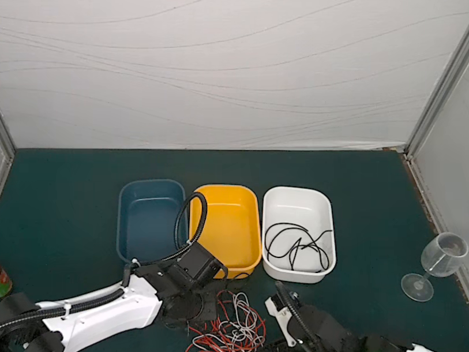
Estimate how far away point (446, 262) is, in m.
0.866
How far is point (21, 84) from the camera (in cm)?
108.5
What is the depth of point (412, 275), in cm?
97.4
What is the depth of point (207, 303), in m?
0.781
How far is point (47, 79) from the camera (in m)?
1.074
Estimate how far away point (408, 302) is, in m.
0.949
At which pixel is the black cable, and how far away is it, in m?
(318, 248), 1.018 m
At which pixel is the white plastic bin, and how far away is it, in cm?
(299, 246), 100.5 cm
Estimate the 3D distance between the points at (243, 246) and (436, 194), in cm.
60.4
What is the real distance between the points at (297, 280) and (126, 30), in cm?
69.3
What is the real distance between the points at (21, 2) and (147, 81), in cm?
33.3
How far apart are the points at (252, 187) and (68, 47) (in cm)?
56.1
